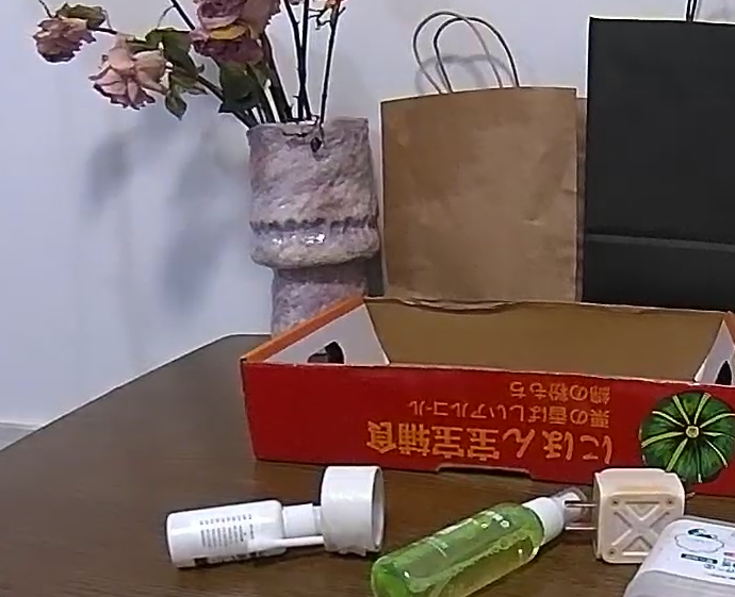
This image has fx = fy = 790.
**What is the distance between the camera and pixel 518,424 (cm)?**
46.6

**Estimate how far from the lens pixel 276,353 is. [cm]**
56.9

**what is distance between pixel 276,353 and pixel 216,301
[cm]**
45.0

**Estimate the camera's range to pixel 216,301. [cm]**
99.9

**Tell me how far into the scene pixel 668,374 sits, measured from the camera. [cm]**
64.7

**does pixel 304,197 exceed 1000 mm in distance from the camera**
No

